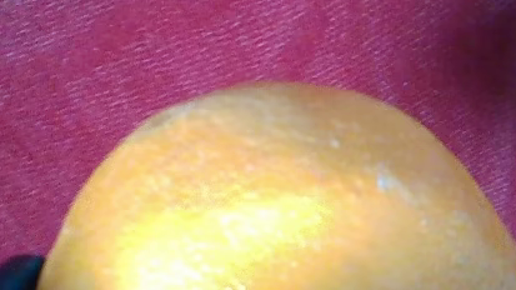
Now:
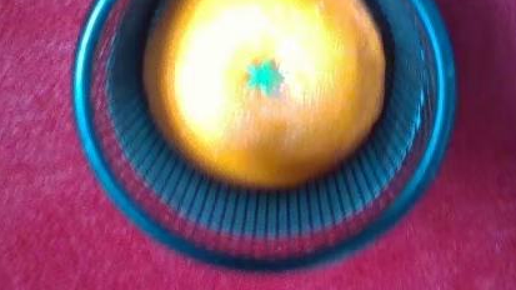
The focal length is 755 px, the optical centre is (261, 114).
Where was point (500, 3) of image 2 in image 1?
out of view
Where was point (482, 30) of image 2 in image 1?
out of view
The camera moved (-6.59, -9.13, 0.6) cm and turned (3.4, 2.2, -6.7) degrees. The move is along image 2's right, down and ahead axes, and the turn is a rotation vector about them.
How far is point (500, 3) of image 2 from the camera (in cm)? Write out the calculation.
Match in image 1: out of view, so can't triangulate
Estimated depth: about 26.5 cm
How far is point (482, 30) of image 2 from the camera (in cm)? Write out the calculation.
Match in image 1: out of view, so can't triangulate
Estimated depth: about 26.8 cm
